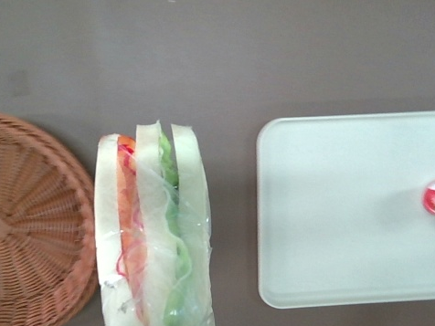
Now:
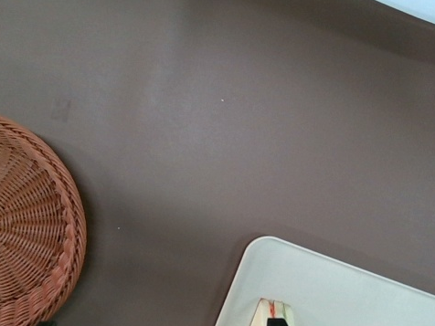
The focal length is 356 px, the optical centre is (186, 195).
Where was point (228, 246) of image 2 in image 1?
[240, 147]
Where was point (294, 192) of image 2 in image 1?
[284, 64]
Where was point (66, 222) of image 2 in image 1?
[73, 189]
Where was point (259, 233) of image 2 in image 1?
[265, 120]
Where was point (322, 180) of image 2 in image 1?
[307, 39]
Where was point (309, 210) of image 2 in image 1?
[306, 77]
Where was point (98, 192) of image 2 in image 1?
[91, 148]
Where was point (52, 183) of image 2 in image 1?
[44, 157]
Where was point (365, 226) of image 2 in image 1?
[371, 68]
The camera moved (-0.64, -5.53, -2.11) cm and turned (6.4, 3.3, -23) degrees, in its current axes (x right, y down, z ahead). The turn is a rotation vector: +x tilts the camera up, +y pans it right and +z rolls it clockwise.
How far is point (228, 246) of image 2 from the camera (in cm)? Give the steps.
Same point in image 1: (240, 147)
Lens distortion: small
Corrected for the turn = (240, 147) rotated by (-6.4, -3.3, 23) degrees = (226, 207)
Parallax in y = 207 − 246 = -39 px
Pixels from centre = 207 − 195 = 12 px
Depth = (focal length × move down − pixels from centre × move ahead) ÷ parallax = (356 × (-5.53) − 12 × (-2.11)) ÷ (-39) = (-1968.68 − (-25.32)) ÷ (-39) = -1943.36 ÷ (-39) = 49.8 cm
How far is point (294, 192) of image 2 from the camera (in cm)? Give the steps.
Same point in image 1: (284, 64)
Lens distortion: small
Corrected for the turn = (284, 64) rotated by (-6.4, -3.3, 23) degrees = (294, 150)
Parallax in y = 150 − 192 = -42 px
Pixels from centre = 150 − 195 = -45 px
Depth = (focal length × move down − pixels from centre × move ahead) ÷ parallax = (356 × (-5.53) − (-45) × (-2.11)) ÷ (-42) = (-1968.68 − 94.95) ÷ (-42) = -2063.63 ÷ (-42) = 49.1 cm
